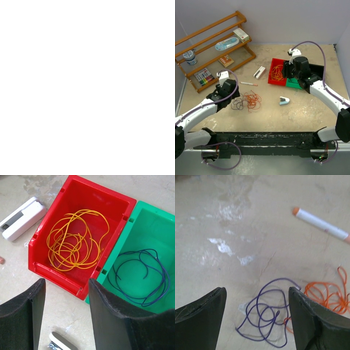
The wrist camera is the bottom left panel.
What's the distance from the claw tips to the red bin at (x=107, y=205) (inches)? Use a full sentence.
Distance from the claw tips to the red bin at (x=107, y=205) is estimated at 7.2 inches.

